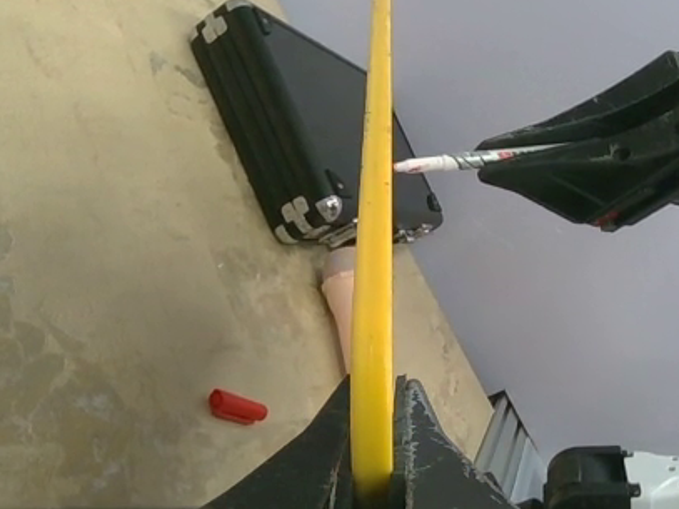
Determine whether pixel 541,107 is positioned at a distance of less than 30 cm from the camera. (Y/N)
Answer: N
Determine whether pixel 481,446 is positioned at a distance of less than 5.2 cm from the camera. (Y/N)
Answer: N
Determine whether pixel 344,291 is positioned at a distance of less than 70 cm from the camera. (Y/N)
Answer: Y
